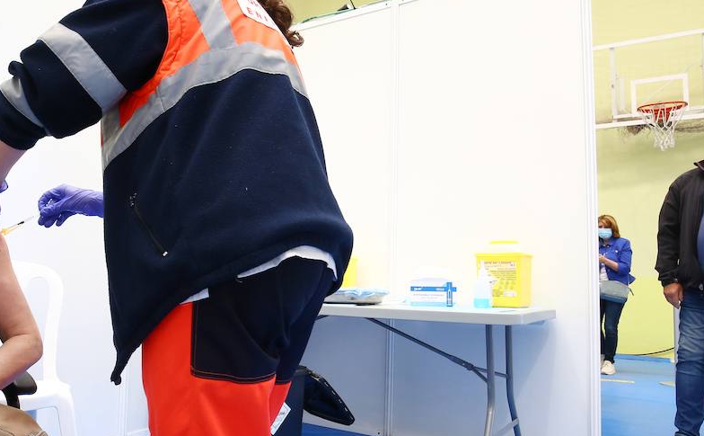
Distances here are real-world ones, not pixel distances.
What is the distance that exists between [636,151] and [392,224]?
463 centimetres

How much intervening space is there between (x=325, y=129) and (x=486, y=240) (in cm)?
110

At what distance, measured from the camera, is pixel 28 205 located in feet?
7.28

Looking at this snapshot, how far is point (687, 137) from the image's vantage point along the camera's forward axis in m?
6.59

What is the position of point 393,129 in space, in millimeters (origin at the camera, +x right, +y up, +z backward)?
(198, 449, -3141)

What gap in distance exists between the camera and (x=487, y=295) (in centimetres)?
257

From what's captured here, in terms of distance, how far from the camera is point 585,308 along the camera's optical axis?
2.63m

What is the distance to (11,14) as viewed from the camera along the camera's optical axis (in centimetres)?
221

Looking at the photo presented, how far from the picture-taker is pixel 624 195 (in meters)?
6.77

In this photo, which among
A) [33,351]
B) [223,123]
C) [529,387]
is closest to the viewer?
[223,123]

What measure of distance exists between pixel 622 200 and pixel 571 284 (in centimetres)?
456

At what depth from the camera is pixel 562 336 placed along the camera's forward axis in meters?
2.66

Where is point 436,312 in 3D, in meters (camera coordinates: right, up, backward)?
(0.31, -0.36, -2.27)

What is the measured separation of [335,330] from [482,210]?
99cm

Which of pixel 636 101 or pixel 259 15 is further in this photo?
pixel 636 101

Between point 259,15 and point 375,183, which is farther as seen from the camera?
point 375,183

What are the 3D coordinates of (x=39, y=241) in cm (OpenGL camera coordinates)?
(-125, -9, -223)

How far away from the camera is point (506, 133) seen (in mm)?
2872

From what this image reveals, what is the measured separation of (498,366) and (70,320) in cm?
190

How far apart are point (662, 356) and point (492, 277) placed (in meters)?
4.81

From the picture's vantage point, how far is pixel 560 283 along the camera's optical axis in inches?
105

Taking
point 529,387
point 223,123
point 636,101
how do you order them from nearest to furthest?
point 223,123
point 529,387
point 636,101
